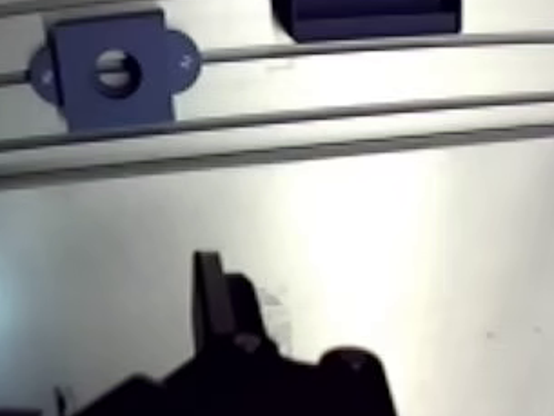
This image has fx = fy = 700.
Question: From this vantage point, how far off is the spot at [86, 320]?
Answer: Somewhere near 21.4 inches.

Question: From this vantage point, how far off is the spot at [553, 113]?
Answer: Somewhere near 21.9 inches.

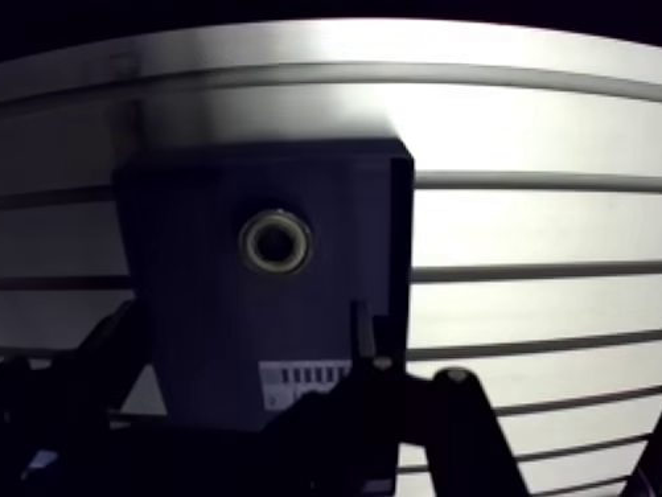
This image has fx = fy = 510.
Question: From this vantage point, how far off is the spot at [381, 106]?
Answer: Somewhere near 8.5 inches.

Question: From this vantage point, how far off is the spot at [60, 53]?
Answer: Somewhere near 7.9 inches.

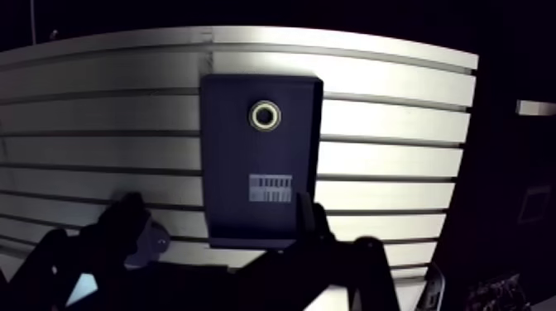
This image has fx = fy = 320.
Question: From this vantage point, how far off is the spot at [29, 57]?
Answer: Somewhere near 12.3 inches.

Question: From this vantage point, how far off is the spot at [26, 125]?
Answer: Somewhere near 13.7 inches.

